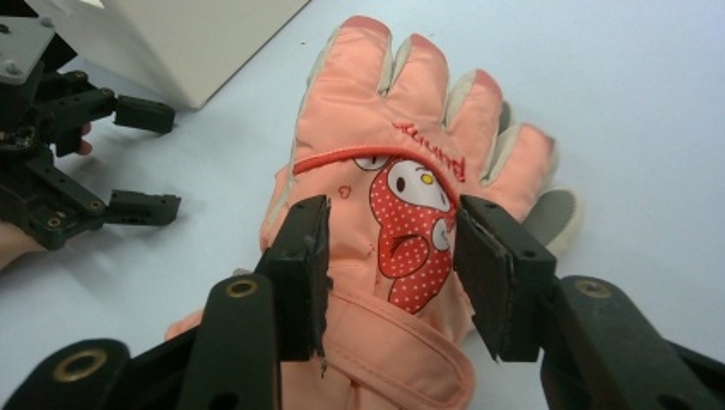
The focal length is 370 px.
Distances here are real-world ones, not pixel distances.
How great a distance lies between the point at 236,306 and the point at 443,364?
66 mm

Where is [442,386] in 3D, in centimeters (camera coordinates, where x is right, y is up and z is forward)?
(2.2, -5.0, 10.2)

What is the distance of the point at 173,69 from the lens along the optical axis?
0.912 ft

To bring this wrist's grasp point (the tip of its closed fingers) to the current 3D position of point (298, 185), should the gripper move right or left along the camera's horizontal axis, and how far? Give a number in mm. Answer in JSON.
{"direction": "left", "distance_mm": 33}

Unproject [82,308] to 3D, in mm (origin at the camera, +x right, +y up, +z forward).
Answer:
(-178, -66, 235)

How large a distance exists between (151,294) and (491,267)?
224mm

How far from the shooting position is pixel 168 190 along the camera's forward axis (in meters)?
0.27

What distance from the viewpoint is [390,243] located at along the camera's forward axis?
12.7 centimetres

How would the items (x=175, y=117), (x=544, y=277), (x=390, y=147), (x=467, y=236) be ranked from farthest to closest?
(x=175, y=117) > (x=390, y=147) > (x=467, y=236) > (x=544, y=277)

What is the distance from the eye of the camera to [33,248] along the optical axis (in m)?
0.23

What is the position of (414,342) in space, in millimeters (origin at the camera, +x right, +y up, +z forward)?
(15, -38, 102)

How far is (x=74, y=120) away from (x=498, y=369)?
306 mm

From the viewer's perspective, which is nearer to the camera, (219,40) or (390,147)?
(390,147)

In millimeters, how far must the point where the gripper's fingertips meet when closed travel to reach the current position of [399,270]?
19

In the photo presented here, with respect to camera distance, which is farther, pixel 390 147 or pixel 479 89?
pixel 479 89

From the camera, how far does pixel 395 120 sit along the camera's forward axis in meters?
0.15

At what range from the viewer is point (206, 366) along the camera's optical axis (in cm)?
5.1

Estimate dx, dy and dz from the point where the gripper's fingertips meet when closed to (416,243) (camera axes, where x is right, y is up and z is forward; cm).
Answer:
(1.0, -0.7, 1.4)

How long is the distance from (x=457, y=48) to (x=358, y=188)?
205 mm

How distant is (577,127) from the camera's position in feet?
0.76

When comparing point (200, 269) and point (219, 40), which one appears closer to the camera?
point (200, 269)

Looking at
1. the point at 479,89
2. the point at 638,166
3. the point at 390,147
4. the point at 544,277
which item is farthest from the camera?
the point at 638,166

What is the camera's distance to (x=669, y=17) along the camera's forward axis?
263 mm

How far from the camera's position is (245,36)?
0.32m

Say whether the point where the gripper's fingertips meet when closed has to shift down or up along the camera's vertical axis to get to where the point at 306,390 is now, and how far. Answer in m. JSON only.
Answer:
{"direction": "down", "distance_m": 0.045}

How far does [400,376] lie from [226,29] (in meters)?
0.30

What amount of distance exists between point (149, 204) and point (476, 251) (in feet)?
0.70
